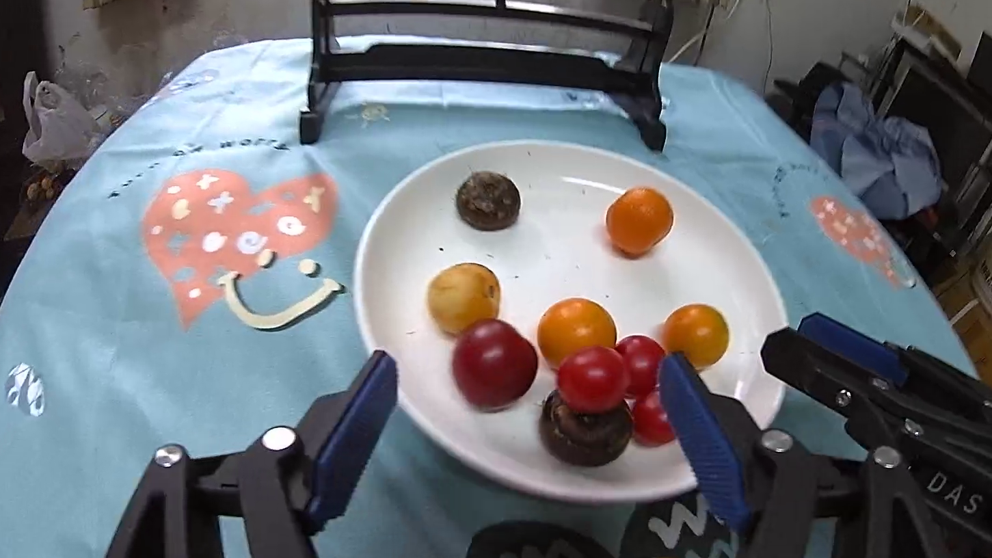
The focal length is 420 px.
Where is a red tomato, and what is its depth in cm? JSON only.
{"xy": [593, 379], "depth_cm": 15.8}
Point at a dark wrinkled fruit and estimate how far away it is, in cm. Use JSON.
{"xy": [585, 441], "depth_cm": 16.4}
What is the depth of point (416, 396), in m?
0.165
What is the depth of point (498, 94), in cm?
44.3
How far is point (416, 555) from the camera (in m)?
0.136
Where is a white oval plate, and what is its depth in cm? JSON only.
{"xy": [554, 252], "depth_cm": 27.6}
